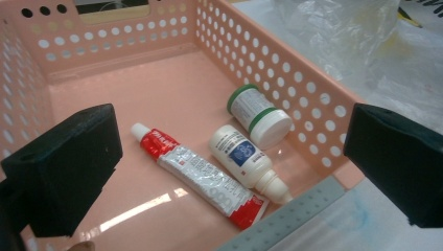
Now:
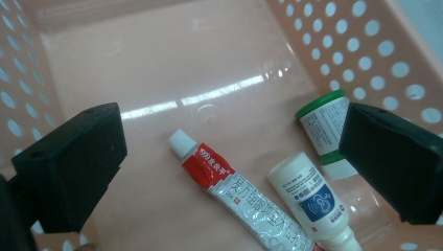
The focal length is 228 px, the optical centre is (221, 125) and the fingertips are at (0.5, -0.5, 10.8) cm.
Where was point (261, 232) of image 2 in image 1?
[203, 184]
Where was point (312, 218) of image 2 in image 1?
[240, 163]
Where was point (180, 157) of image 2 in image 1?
[139, 141]
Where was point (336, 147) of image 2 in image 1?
[253, 117]
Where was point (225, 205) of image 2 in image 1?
[174, 171]
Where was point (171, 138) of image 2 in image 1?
[132, 128]
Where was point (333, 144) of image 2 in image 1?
[251, 116]
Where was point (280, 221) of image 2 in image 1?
[219, 177]
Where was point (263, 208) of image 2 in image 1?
[204, 168]
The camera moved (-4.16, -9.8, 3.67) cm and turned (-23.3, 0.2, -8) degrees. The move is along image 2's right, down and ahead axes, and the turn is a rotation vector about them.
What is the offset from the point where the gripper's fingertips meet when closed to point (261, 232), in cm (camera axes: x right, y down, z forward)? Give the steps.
In image 1: (203, 184)
Lens distortion: small
With the camera's turn undone = (203, 184) rotated by (23.3, -0.2, 8) degrees = (201, 87)
Shift in y = 87 - 232 = -145 px
Pixels from centre = 87 - 125 = -38 px
Depth = (focal length * move down - pixels from centre * move ahead) / shift = (228 * (-9.8) - (-38) * 3.67) / (-145) = (-2234.4 - (-139.46)) / (-145) = -2094.94 / (-145) = 14.4 cm
Right of the camera = (x - centre x) * depth / focal length = (261 - 221) * 14.4 / 228 = 2.5 cm
Down from the camera = (y - centre y) * depth / focal length = (232 - 125) * 14.4 / 228 = 6.8 cm
From the fingertips = (right, down, depth) - fingertips = (2.5, 6.8, 14.4) - (0.5, -0.5, 10.8) = (2.0, 7.3, 3.6) cm
Would the fingertips close on that exact spot? no
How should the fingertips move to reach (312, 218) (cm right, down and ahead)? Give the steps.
In image 1: (240, 163)
Lens distortion: small
With the camera's turn undone = (240, 163) rotated by (23.3, -0.2, 8) degrees = (241, 71)
Shift in y = 71 - 218 = -147 px
Pixels from centre = 71 - 125 = -54 px
Depth = (focal length * move down - pixels from centre * move ahead) / shift = (228 * (-9.8) - (-54) * 3.67) / (-147) = (-2234.4 - (-198.18)) / (-147) = -2036.22 / (-147) = 13.9 cm
Right of the camera = (x - centre x) * depth / focal length = (312 - 221) * 13.9 / 228 = 5.5 cm
Down from the camera = (y - centre y) * depth / focal length = (218 - 125) * 13.9 / 228 = 5.7 cm
From the fingertips = (right, down, depth) - fingertips = (5.5, 5.7, 13.9) - (0.5, -0.5, 10.8) = (5.0, 6.2, 3.1) cm
Would the fingertips close on that exact spot? no
